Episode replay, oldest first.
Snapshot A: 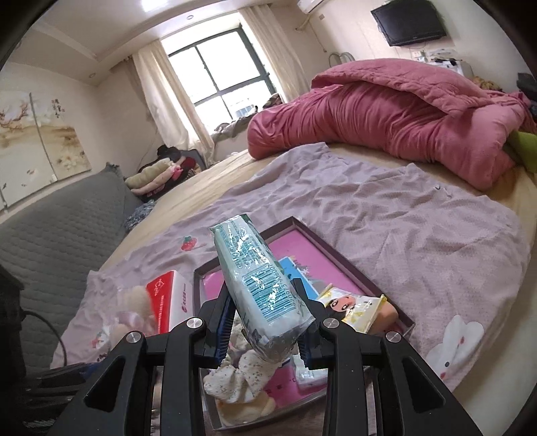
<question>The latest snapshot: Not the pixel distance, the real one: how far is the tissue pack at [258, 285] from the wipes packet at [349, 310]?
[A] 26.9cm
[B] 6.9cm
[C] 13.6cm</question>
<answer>[C] 13.6cm</answer>
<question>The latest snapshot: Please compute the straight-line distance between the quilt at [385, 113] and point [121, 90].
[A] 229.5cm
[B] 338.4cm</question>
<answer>[B] 338.4cm</answer>
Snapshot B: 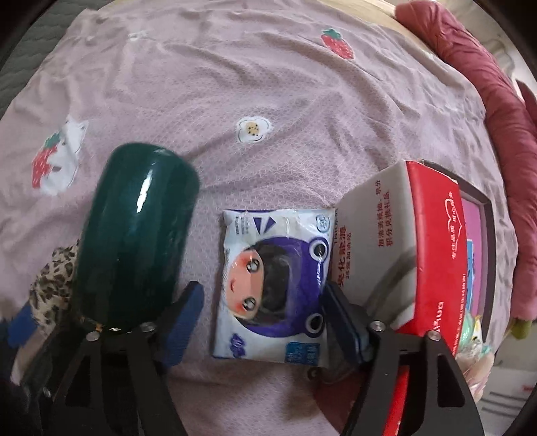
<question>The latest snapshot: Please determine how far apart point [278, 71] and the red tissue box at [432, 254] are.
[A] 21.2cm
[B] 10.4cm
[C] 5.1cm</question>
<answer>[A] 21.2cm</answer>
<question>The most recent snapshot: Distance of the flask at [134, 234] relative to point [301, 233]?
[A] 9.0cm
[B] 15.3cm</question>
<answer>[A] 9.0cm</answer>
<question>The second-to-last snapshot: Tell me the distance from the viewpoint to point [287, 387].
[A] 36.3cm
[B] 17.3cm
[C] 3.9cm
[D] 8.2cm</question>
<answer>[B] 17.3cm</answer>
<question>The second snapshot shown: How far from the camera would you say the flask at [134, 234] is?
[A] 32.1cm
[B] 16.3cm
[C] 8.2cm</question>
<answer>[C] 8.2cm</answer>
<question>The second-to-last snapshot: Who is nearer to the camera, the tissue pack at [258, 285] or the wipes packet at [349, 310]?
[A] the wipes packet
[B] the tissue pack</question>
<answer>[B] the tissue pack</answer>
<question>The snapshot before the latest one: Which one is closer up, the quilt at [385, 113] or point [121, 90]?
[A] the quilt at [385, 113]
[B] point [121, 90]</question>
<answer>[A] the quilt at [385, 113]</answer>
